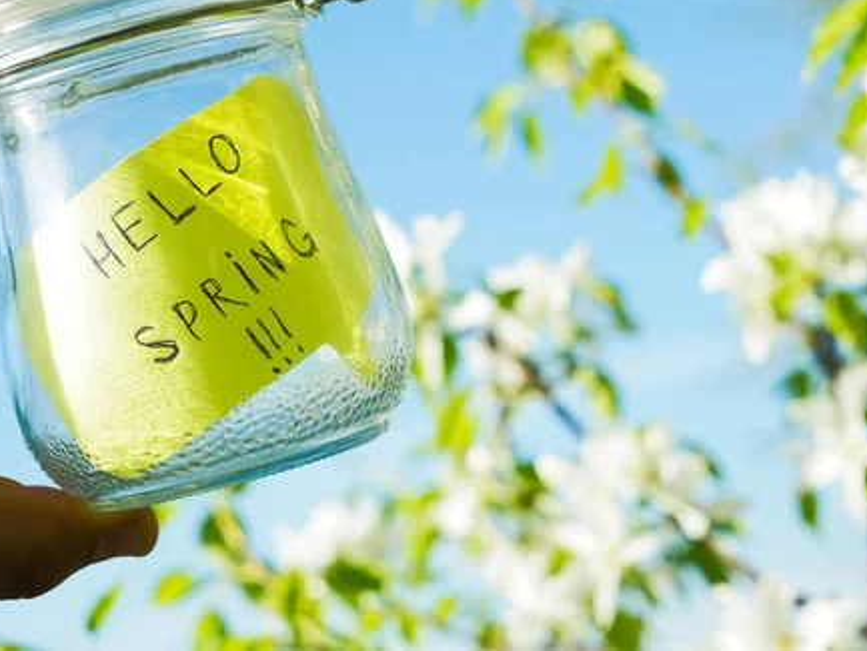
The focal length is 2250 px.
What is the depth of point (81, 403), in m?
0.49
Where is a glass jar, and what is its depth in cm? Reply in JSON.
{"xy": [161, 179], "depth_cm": 48.8}
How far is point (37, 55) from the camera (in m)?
0.49
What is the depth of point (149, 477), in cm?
48.6
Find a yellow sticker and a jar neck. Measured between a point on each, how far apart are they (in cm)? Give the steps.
Yellow sticker: at (193, 281), depth ~ 48.2 cm
Jar neck: at (133, 61), depth ~ 49.5 cm
Difference in the image plane ~ 5.0 cm
Depth difference = 49.5 - 48.2 = 1.3 cm
Distance = sqrt(difference in the image plane**2 + depth difference**2) = sqrt(5.0**2 + 1.3**2) = 5.2 cm
